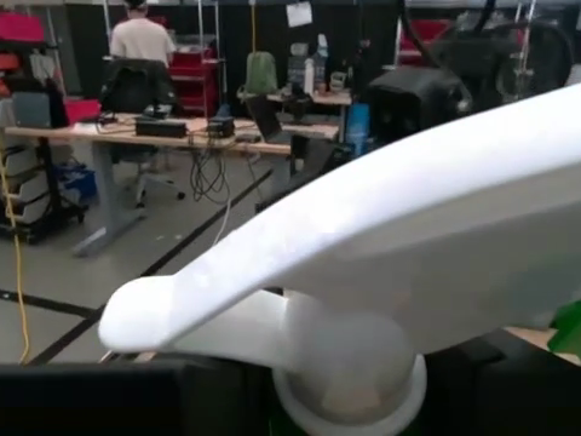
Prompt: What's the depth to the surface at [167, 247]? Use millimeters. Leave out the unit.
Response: 2608

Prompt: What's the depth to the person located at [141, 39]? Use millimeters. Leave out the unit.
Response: 3502

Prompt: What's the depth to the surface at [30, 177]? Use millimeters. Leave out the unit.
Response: 2544

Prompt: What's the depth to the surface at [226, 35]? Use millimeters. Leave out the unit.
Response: 4385

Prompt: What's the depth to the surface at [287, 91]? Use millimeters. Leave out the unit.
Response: 3578

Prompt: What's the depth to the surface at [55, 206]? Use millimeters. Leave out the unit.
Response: 2747

